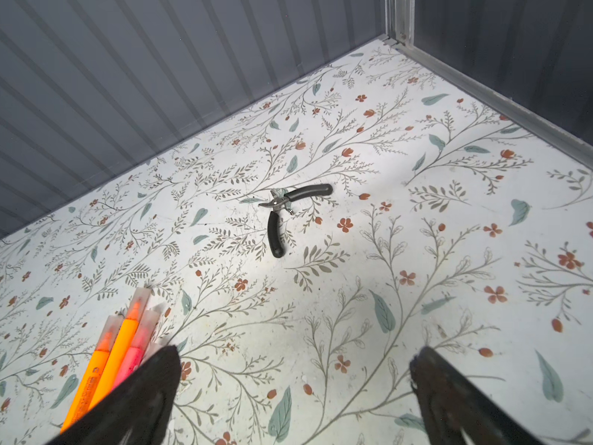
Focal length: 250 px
| left/right shift for the red-pink pen at <150, 318> (inches) | 6.3 to the left |
| the translucent pen cap at <115, 320> lateral displacement relative to the gripper (inches) | 8.3 to the left |
| sensor-to-red-pink pen at <150, 318> distance (inches) | 10.9 |
| the translucent pen cap at <115, 320> forward distance from tips along the gripper's axis (inches) | 6.0 |
